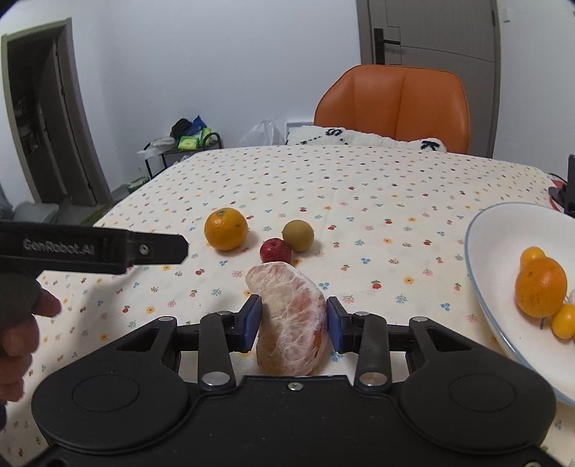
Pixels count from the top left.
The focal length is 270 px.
Which side of the image would the brown kiwi-like fruit at <298, 235> move toward on its way to the white bowl at <496, 251>, the left or the right? -> Right.
With the small red apple as the reference, is the white bowl at <496, 251> to its left or right in the image? -> Right.
Which way must the orange at <225, 229> move to reach the white bowl at <496, 251>, left or right? -> Right.
Direction in the image for moving the peeled pomelo segment to the orange at <225, 229>? Answer up or down. -> Up.
